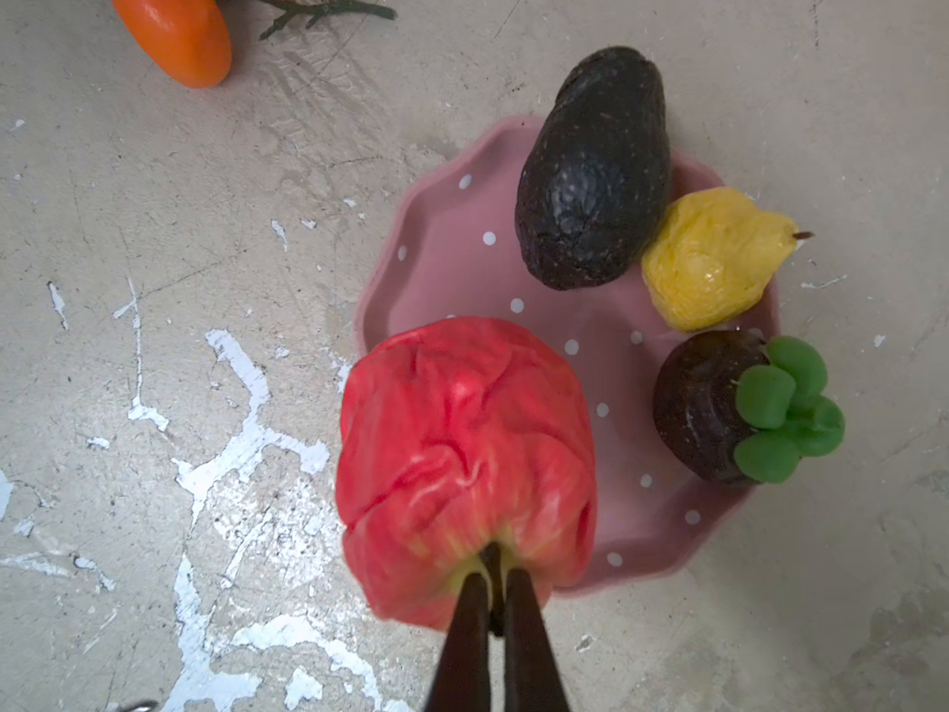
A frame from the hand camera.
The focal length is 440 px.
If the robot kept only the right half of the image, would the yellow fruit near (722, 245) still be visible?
yes
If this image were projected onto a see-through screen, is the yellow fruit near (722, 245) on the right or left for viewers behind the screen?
left
